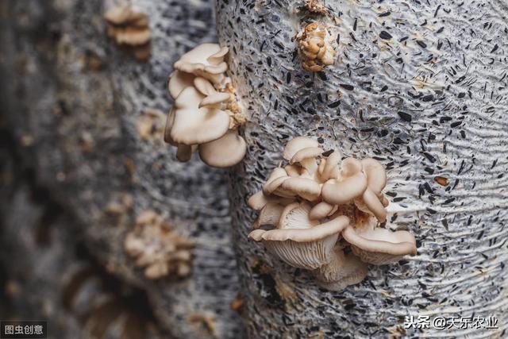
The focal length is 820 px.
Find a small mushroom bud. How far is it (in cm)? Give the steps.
Location: (315, 47)
Edges: (313, 22), (318, 71)
Size in pixels = √((318 − 313)² + (71 − 22)²) = 49 px
Real size ≈ 2.3 cm
Depth = focal length × real size ÷ size in pixels = 820 × 2.3 ÷ 49 = 38.5 cm
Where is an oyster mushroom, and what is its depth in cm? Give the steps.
Location: (204, 109)
Edges: (196, 47), (213, 166)
Size in pixels = √((213 − 196)² + (166 − 47)²) = 120 px
Real size ≈ 6.4 cm
Depth = focal length × real size ÷ size in pixels = 820 × 6.4 ÷ 120 = 43.7 cm
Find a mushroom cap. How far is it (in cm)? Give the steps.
Location: (303, 243)
Edges: (249, 237), (336, 239)
Size in pixels = √((336 − 249)² + (239 − 237)²) = 87 px
Real size ≈ 4.2 cm
Depth = focal length × real size ÷ size in pixels = 820 × 4.2 ÷ 87 = 39.6 cm
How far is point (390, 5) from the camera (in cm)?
38.4
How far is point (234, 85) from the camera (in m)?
0.445
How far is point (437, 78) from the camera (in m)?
0.394
